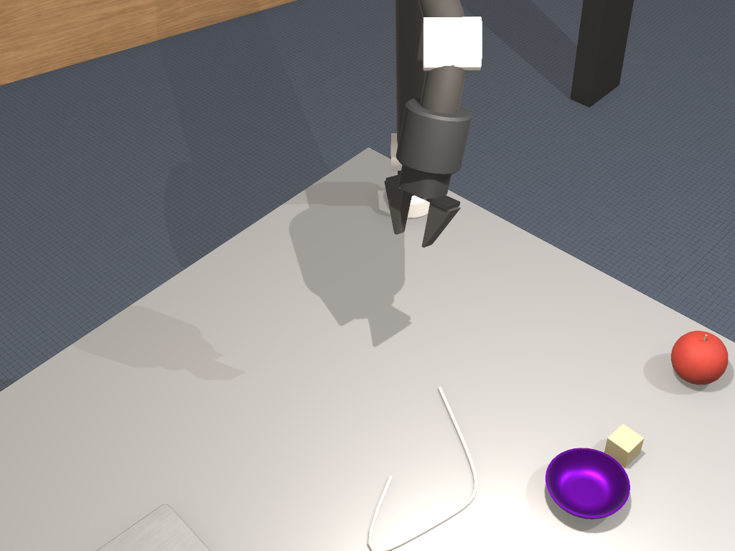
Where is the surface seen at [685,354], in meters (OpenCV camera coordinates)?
(0.398, 0.099, 1.258)

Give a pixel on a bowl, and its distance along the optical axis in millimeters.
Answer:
(587, 483), 1182 millimeters

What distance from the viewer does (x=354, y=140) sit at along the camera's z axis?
2.927 meters

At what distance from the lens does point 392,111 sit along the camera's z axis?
302.8 cm

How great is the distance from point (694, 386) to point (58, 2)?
8.202 ft

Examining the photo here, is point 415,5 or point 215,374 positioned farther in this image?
point 215,374

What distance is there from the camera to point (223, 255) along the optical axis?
1495 mm

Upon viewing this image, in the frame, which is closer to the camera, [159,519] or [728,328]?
[159,519]

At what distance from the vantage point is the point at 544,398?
4.202 ft

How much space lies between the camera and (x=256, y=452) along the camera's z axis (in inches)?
48.51

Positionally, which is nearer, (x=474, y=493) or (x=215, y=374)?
(x=474, y=493)

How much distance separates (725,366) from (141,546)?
74.1 cm

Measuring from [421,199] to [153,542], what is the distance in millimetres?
657

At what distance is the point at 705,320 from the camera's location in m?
2.368

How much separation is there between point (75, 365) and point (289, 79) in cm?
197.5

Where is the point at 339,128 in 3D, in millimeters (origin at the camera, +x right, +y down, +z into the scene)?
(-84, -437, 2974)

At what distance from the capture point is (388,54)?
3.265 m

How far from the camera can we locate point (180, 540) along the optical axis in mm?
1132
